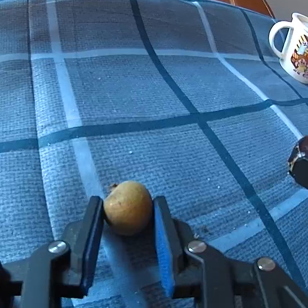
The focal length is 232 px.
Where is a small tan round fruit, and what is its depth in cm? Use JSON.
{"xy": [127, 208], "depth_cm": 10.5}
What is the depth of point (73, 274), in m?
0.069
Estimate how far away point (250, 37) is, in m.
0.310
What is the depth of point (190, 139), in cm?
17.5
